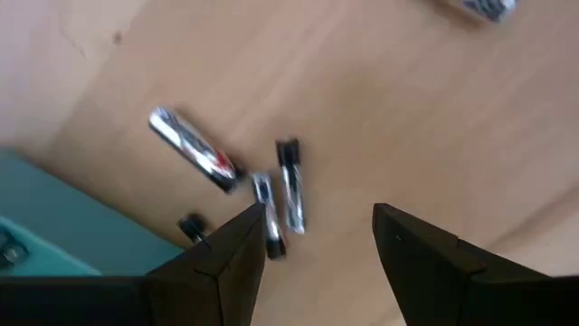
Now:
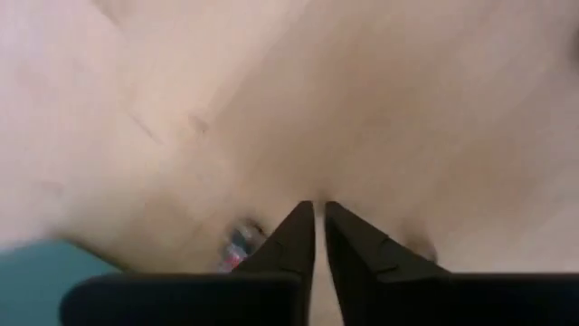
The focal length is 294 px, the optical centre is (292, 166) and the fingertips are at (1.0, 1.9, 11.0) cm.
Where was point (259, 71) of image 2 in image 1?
out of view
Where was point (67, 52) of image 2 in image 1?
out of view
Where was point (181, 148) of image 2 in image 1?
[104, 61]
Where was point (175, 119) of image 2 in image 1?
[99, 38]
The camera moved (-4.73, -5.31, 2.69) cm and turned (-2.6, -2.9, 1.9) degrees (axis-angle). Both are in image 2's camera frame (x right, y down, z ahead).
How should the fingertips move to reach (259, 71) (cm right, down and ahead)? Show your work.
Same point in image 1: out of view, so can't triangulate
Estimated depth ≈ 9.8 cm
Right of the camera = (x − centre x) × depth ÷ focal length = (259 − 292) × 9.8 ÷ 294 = -1.1 cm
Down from the camera = (y − centre y) × depth ÷ focal length = (71 − 166) × 9.8 ÷ 294 = -3.2 cm
From the fingertips = (right, down, depth) − fingertips = (-1.1, -3.2, 9.8) − (1.0, 1.9, 11.0) = (-2.1, -5.1, -1.2) cm
If I closed now, would that point be between the fingertips? no
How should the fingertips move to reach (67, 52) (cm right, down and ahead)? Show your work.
Same point in image 1: out of view, so can't triangulate
Estimated depth ≈ 11.3 cm
Right of the camera ≈ -8.8 cm
Down from the camera ≈ -4.4 cm
From the fingertips = (right, down, depth) − fingertips = (-8.8, -4.4, 11.3) − (1.0, 1.9, 11.0) = (-9.8, -6.3, 0.3) cm
If I closed now, would that point be between the fingertips? no
